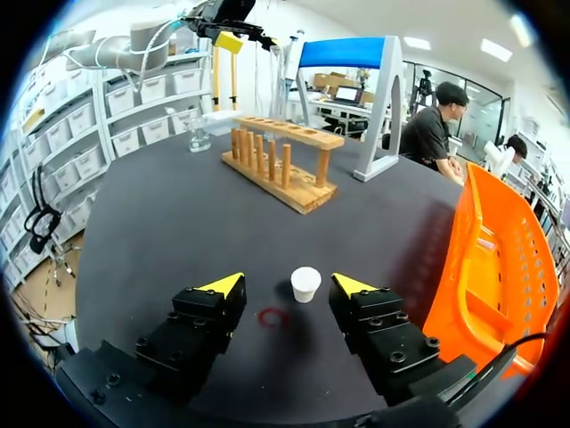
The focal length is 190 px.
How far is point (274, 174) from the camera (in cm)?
26.3
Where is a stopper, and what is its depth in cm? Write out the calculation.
Pixel: (305, 283)
Edge pixels: (291, 285), (319, 285)
Size in the image = 319 - 291 = 28 px
Real size ≈ 1.9 cm
Depth = focal length · real size / size in the image = 190 · 1.9 / 28 = 12.9 cm
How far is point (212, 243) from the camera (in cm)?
18.7
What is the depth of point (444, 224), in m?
0.206
